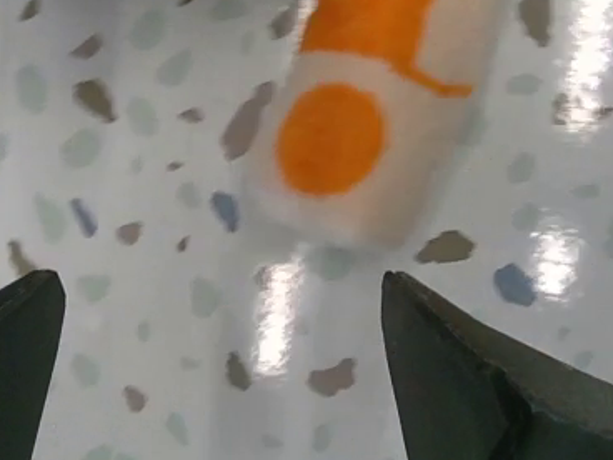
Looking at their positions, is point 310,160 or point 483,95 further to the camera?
point 483,95

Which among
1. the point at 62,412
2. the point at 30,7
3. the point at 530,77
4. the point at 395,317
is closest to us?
the point at 395,317

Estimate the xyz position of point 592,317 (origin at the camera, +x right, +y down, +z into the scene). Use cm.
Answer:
(9.4, 2.9, 22.6)

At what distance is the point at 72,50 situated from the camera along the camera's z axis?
236 millimetres

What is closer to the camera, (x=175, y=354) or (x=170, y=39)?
(x=170, y=39)

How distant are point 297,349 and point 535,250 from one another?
90 millimetres

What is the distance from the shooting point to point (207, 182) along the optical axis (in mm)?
237

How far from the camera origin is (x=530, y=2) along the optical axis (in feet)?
0.688

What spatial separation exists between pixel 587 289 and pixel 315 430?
10.8 centimetres

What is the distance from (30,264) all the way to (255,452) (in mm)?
115

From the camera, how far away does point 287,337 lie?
24.3 centimetres

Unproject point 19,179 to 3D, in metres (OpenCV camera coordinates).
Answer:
(-0.114, -0.020, 0.248)

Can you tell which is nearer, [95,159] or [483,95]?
[483,95]

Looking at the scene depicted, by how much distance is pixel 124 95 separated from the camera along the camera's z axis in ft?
0.773

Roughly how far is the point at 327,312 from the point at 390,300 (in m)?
0.097

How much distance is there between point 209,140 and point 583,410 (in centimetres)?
17.8

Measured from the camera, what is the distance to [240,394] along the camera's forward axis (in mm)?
250

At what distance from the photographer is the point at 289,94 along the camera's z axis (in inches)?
7.31

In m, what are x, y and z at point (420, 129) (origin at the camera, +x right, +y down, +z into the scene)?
(0.032, -0.028, 0.184)

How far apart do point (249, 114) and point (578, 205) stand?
0.377 feet

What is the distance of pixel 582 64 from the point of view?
0.692 feet

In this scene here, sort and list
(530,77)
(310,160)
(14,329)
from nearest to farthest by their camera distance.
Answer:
1. (14,329)
2. (310,160)
3. (530,77)

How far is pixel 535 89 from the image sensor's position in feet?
0.704
